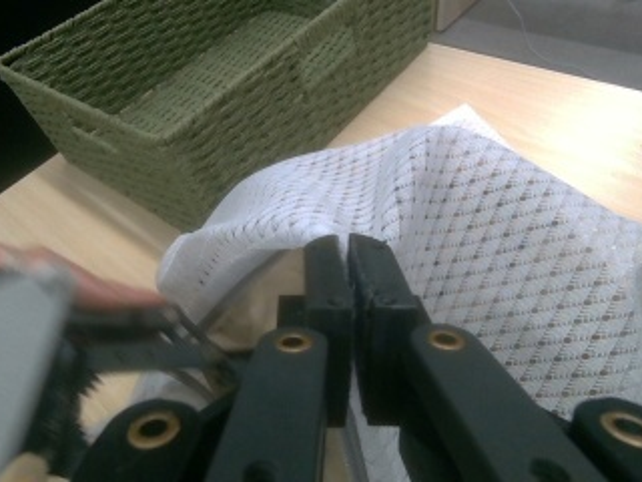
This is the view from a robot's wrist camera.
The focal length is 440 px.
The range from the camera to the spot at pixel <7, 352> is 10.0 centimeters.
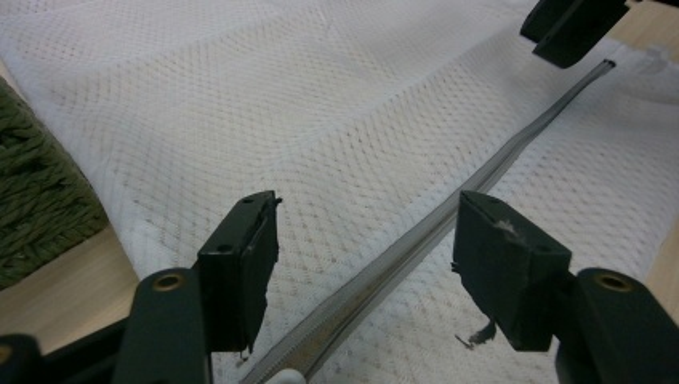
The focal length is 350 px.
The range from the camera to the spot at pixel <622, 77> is 28.0 centimeters.
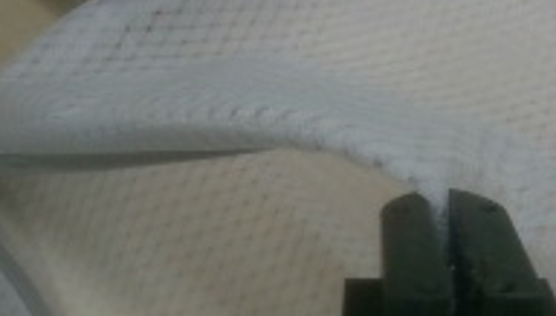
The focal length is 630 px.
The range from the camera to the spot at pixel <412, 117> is 22.7 centimeters.
